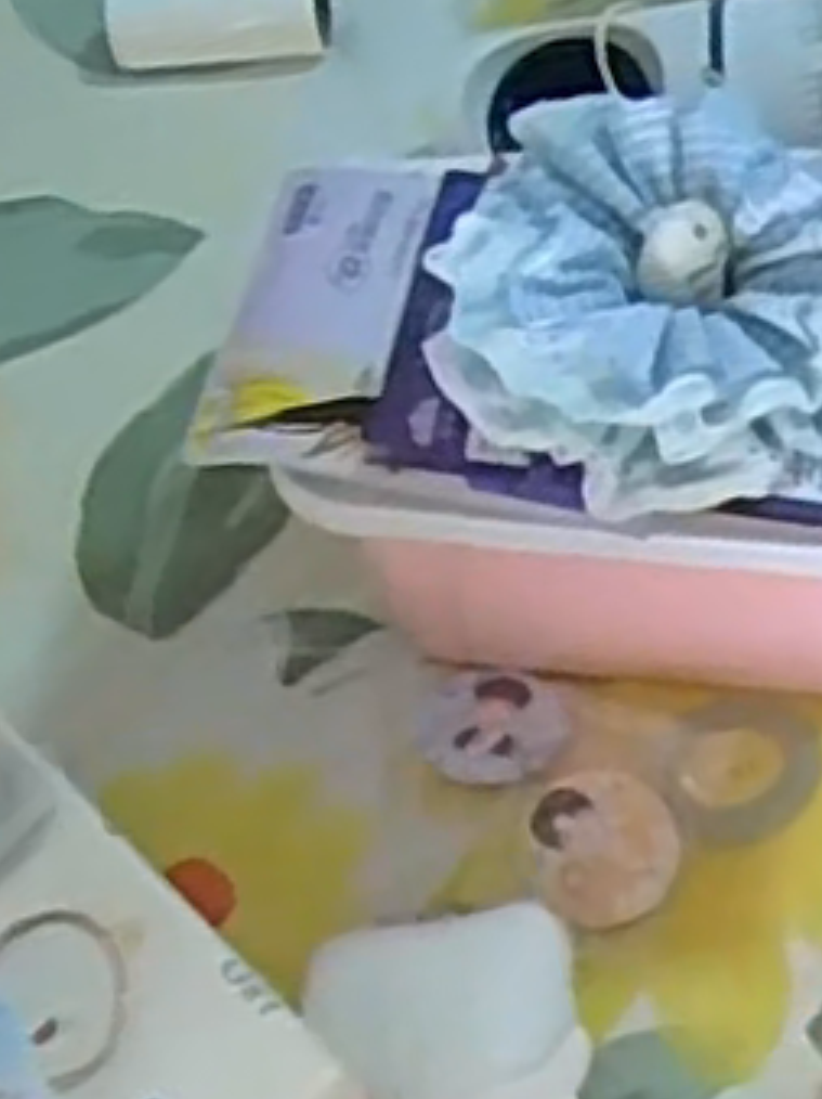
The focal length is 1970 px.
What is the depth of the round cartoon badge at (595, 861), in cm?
70.5
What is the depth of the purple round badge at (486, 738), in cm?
74.6
